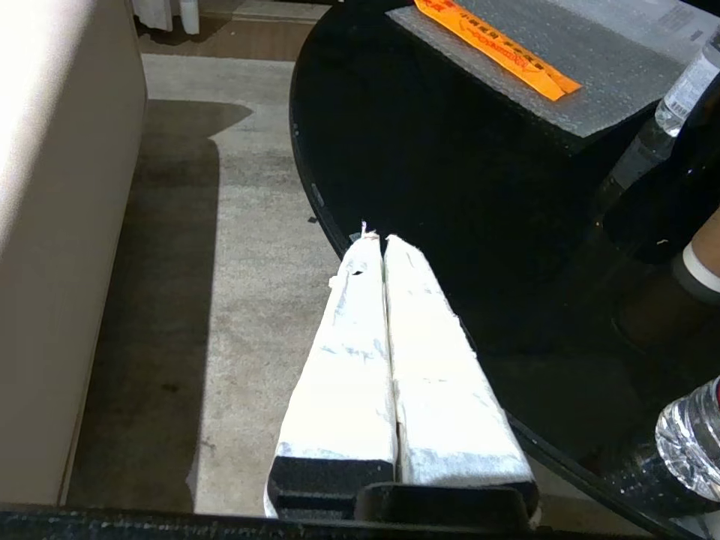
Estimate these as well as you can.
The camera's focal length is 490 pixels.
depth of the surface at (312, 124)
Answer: 47.1 centimetres
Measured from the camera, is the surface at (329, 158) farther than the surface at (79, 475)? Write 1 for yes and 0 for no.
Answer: 0
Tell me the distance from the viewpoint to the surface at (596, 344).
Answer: 36.7 centimetres
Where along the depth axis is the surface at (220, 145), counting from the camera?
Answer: 106.6 centimetres
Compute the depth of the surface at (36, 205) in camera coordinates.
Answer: 41.7 centimetres
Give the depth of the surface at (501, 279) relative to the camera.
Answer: 38.9 centimetres
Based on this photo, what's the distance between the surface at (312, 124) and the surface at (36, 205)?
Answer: 26.2 centimetres
